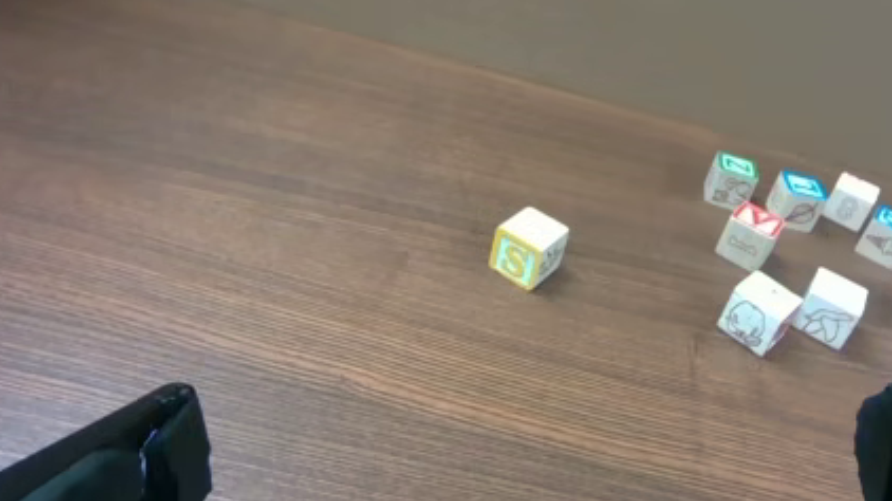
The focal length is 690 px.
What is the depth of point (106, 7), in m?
0.555
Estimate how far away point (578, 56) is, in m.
0.611
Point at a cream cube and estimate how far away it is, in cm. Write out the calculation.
Position in the image: (757, 313)
Edges: (739, 340), (777, 284)
Size in the image = sqrt((777 - 739)**2 + (340 - 284)**2) = 68 px
Real size ~ 3.7 cm
Distance = focal length * real size / size in the image = 690 * 3.7 / 68 = 37.5 cm
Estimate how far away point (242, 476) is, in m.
0.250
